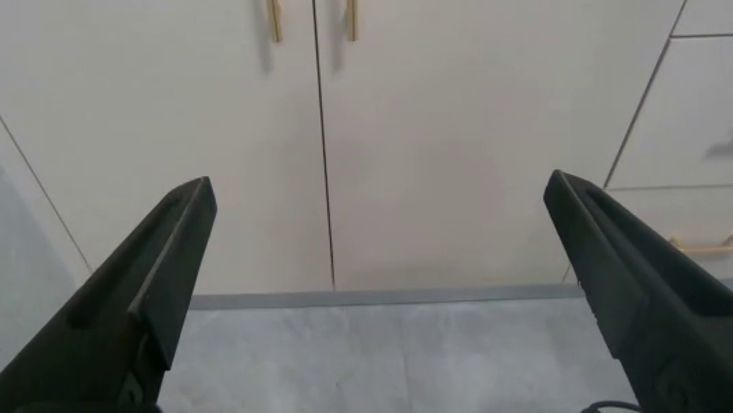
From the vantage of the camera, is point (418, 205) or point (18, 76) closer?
point (18, 76)

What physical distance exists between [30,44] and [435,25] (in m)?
0.441

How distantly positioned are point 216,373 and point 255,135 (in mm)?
445

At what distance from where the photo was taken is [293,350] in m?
0.804

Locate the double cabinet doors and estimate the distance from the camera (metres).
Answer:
[323,108], 0.544 metres

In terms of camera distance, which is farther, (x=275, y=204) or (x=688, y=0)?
(x=275, y=204)

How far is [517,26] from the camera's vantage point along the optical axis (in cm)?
49.7

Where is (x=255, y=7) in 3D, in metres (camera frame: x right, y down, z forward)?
(-0.117, -0.208, 0.463)

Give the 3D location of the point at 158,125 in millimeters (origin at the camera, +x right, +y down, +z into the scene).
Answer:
(-259, -100, 545)

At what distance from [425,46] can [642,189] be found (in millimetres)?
401

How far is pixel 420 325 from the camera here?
33.52 inches

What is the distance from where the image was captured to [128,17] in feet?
1.509

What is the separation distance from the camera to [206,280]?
2.422ft

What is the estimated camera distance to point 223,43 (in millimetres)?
485

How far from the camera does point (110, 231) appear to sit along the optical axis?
25.64 inches

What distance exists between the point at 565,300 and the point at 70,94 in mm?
893

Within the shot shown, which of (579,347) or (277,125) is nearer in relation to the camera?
(277,125)

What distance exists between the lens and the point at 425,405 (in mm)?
735
